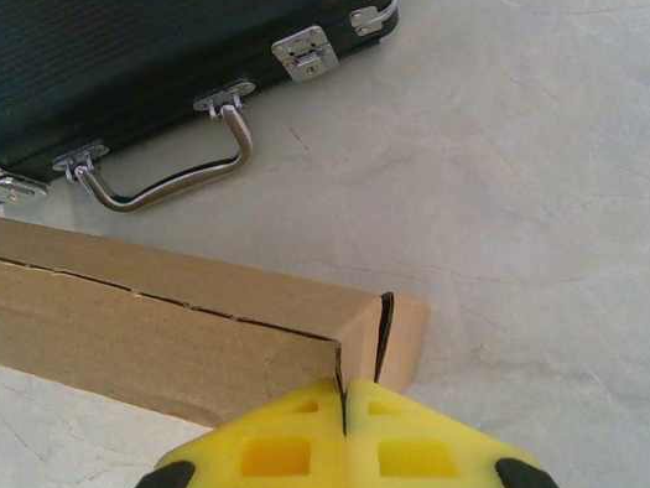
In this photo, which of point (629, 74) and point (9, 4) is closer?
point (629, 74)

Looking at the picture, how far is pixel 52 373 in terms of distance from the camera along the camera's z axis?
13.9 cm

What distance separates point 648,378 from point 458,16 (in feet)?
0.678

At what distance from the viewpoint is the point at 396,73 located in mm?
269

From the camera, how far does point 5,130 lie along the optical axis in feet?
0.832

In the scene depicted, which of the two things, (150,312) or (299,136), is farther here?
(299,136)

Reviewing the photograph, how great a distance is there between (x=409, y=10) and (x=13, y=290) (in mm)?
241

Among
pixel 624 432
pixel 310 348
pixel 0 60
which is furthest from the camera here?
pixel 0 60

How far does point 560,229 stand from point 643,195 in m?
0.042

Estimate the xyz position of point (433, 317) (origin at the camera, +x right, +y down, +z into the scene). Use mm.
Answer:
(56, 37, 249)

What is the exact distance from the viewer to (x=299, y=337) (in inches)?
3.88

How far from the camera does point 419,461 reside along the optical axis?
0.073 m

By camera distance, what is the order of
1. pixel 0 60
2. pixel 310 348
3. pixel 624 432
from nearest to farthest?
pixel 310 348 → pixel 624 432 → pixel 0 60

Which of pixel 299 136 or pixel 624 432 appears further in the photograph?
pixel 299 136

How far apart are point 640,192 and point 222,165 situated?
21.9cm

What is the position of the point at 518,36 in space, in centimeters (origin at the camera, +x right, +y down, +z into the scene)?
(10.4, -11.1, 25.3)

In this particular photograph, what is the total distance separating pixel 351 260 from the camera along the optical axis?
10.37 inches

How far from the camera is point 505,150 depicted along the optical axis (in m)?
0.249

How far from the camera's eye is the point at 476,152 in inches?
9.94

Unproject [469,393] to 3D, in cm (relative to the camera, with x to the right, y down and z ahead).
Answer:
(7.1, 7.3, 24.0)

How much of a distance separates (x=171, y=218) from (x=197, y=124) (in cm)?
6.0

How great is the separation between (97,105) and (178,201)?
0.071 m

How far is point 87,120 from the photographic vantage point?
0.836 ft
